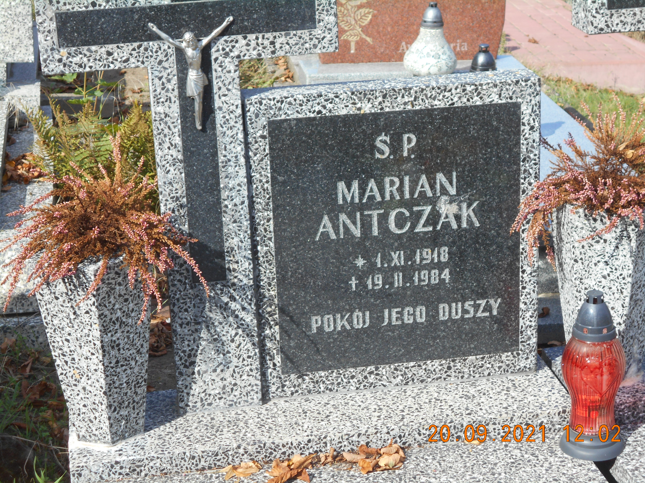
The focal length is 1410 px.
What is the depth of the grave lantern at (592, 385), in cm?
214.5
